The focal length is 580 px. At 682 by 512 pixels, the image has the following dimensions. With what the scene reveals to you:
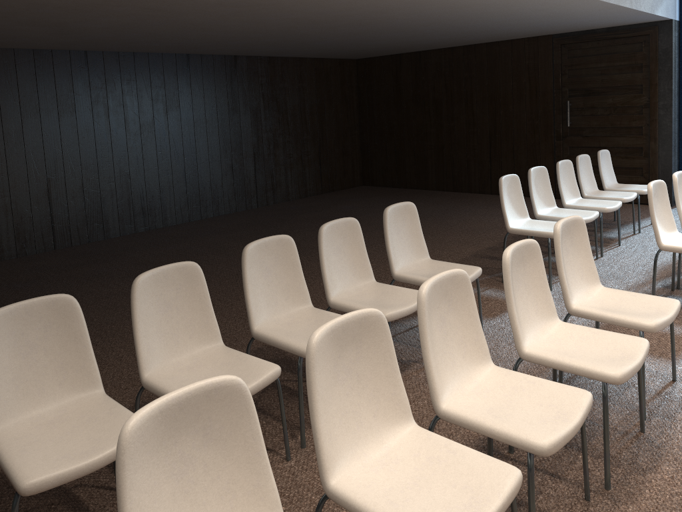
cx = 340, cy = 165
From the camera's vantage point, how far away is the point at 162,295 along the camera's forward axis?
105 inches

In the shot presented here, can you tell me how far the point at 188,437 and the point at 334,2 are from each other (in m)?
4.07

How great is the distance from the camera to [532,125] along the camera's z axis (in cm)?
897

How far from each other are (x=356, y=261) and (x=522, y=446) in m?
1.82

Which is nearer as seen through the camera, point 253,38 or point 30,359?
point 30,359

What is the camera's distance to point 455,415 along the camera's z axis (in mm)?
2086

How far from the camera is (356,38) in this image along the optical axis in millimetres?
7741

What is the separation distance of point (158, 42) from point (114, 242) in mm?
2615

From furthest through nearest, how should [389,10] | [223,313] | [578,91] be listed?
[578,91] > [389,10] > [223,313]

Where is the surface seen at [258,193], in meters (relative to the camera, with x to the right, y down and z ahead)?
(-1.36, 0.45, 9.57)

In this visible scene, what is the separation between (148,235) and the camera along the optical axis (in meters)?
7.81

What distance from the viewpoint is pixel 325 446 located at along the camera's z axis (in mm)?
1755

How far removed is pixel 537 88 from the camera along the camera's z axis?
8.84 metres

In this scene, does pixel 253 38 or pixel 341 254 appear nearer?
pixel 341 254

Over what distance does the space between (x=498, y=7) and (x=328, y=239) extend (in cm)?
344

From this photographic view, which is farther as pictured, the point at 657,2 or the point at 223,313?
the point at 657,2

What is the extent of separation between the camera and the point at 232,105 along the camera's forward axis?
30.0 ft

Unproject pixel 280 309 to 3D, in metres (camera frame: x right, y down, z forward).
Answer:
(-0.33, 0.77, 3.16)

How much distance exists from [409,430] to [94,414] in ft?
3.95

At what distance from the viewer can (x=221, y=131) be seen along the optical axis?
902cm

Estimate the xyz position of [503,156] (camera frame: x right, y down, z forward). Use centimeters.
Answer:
(261, -15, 935)

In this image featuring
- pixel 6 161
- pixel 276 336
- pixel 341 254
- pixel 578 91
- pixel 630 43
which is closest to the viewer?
pixel 276 336

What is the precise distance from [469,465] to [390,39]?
6886 mm
